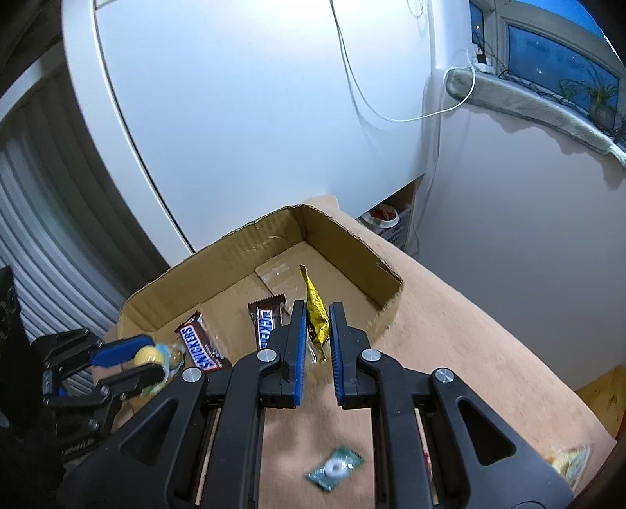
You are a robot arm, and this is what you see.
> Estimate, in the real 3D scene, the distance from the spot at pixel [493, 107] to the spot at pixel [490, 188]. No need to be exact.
8 inches
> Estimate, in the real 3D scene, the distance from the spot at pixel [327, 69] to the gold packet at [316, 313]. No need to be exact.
14 inches
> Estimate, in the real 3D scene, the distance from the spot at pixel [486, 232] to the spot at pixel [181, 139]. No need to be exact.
28 inches
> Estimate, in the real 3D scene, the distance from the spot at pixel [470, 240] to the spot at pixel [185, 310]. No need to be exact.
28 inches
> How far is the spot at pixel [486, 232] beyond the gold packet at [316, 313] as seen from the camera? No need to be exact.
17 inches
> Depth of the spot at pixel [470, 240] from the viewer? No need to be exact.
24 inches
